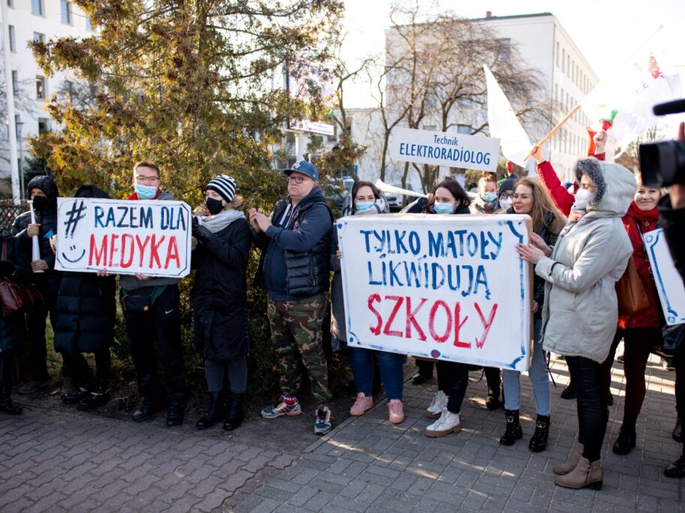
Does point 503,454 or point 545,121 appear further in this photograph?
point 545,121

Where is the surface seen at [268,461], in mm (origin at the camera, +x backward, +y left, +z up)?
(-4638, 548, -1526)

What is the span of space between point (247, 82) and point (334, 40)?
112 cm

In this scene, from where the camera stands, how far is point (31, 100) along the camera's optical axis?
38049 millimetres

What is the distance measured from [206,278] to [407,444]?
2.09 meters

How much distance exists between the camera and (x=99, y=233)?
541cm

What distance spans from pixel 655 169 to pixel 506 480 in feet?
9.33

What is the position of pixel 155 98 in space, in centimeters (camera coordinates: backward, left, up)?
(-680, 204, 173)

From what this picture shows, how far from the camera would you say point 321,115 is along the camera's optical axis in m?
6.98

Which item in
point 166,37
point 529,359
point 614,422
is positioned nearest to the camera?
point 529,359

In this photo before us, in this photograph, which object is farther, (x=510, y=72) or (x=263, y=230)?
(x=510, y=72)

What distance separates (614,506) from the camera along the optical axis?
386 centimetres

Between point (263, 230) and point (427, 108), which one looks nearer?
point (263, 230)

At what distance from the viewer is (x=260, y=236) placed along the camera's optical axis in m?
5.35

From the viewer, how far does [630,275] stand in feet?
13.8

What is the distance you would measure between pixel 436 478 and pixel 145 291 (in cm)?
280

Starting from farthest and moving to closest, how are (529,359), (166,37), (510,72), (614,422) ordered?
(510,72)
(166,37)
(614,422)
(529,359)

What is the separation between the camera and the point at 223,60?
675 centimetres

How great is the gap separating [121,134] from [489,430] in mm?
4774

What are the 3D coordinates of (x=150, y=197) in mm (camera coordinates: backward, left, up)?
(-5379, 1650, 505)

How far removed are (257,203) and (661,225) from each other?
4623 millimetres

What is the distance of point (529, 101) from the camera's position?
23.1 metres

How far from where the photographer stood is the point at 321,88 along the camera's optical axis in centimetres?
690
